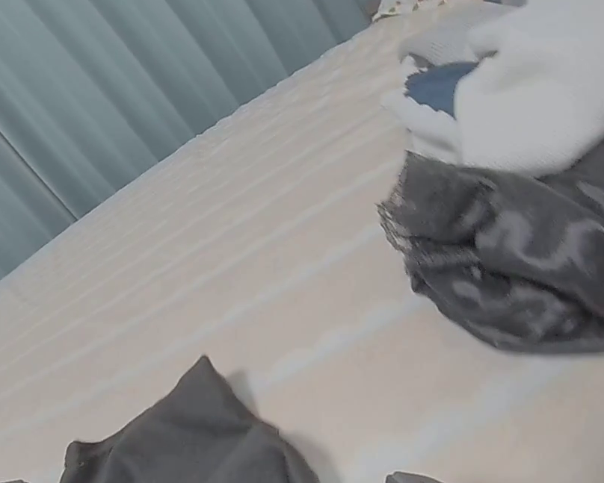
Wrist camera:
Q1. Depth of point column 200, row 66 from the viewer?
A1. 123.7 centimetres

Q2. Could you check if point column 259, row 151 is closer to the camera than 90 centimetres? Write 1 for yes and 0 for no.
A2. 1

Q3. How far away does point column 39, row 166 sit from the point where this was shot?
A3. 122.3 centimetres

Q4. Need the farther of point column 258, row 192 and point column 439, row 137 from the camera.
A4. point column 258, row 192

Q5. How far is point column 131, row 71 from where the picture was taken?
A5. 118.1 centimetres

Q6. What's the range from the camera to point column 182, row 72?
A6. 122.8 centimetres

